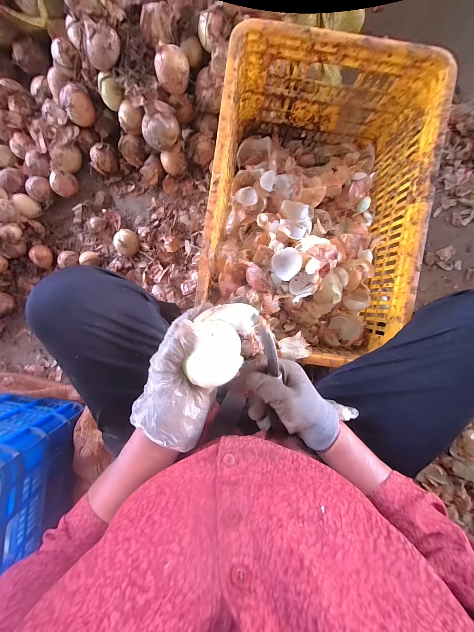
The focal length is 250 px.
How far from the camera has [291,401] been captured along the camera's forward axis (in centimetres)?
27.7

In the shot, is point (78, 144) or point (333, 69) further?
point (78, 144)

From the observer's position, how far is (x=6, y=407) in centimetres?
62.0

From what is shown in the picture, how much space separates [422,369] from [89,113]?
0.820m

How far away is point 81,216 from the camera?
0.663m

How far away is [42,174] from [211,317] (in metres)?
0.663

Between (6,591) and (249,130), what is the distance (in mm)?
784

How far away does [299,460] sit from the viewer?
0.270 m

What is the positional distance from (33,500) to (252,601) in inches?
24.57

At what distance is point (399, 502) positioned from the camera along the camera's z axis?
26.5 centimetres

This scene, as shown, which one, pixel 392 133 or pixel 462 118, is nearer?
pixel 392 133

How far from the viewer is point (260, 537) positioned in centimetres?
18.0

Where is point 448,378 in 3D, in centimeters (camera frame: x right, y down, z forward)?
(27.3, 8.0, 32.2)

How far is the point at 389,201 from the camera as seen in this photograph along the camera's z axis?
486 millimetres

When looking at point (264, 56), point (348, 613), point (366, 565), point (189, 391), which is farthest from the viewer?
point (264, 56)

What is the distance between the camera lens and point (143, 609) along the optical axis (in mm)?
150

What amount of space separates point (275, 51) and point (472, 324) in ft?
1.646

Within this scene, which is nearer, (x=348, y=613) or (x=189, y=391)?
(x=348, y=613)

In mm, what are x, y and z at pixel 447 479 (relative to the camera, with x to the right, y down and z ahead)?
(550, 428, 656)

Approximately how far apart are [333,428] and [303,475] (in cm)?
6.8

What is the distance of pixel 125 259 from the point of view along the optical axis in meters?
0.653

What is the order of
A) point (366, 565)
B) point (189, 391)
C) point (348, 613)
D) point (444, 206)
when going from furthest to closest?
point (444, 206), point (189, 391), point (366, 565), point (348, 613)

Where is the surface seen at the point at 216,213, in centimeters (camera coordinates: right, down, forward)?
(-3.3, -16.3, 39.9)
